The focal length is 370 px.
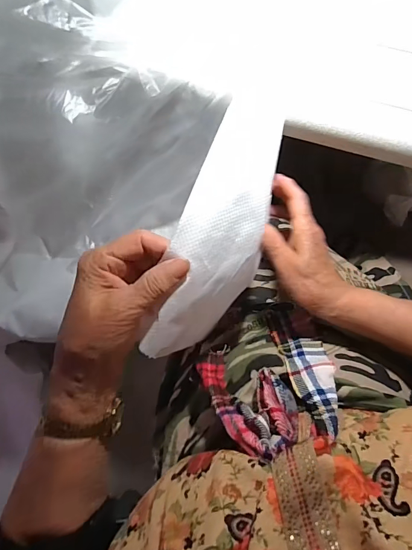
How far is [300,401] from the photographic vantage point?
0.315 meters

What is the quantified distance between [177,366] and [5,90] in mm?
354

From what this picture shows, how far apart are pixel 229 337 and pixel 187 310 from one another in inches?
6.35

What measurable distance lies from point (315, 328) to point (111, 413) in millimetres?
209

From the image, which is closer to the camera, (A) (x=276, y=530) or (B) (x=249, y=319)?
(A) (x=276, y=530)

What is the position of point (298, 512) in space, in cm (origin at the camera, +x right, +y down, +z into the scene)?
(5.5, 13.2, 22.1)

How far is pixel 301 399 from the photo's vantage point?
0.315 m

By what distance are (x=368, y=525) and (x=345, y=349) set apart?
0.184m

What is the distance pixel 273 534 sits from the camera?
0.709 ft

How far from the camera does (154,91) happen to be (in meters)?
0.370

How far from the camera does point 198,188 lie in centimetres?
29.3

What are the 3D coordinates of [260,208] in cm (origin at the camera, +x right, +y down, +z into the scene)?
(5.1, -6.2, 32.5)

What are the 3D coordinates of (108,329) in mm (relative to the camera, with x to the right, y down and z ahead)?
(-64, 35, 277)

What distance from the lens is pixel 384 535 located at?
19.7 cm

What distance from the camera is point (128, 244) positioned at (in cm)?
28.3

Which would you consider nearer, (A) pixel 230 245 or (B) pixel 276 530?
(B) pixel 276 530

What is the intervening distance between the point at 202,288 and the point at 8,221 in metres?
0.364

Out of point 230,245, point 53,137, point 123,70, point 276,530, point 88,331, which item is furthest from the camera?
point 53,137

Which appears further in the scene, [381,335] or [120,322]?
[381,335]

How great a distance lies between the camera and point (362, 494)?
21.7 cm

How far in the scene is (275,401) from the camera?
309 mm

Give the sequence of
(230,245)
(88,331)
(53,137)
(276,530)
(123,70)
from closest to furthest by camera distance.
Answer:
(276,530) → (88,331) → (230,245) → (123,70) → (53,137)

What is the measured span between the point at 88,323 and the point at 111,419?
0.322 ft
